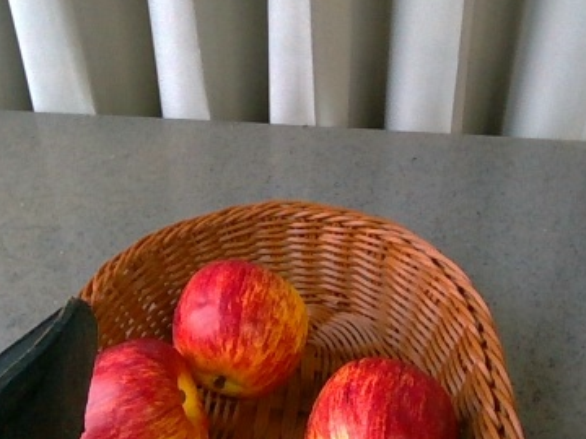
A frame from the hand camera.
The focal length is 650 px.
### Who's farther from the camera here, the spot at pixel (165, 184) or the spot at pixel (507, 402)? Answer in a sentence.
My answer is the spot at pixel (165, 184).

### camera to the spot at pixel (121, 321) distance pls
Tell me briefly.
Roughly 15.4 inches.

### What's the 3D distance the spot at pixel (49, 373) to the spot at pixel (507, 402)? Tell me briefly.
Approximately 10.2 inches.

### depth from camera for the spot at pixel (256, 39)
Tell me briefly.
26.8 inches from the camera.

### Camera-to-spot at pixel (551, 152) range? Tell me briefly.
Estimated at 25.4 inches.

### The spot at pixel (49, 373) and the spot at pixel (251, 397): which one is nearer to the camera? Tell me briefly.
Looks like the spot at pixel (49, 373).

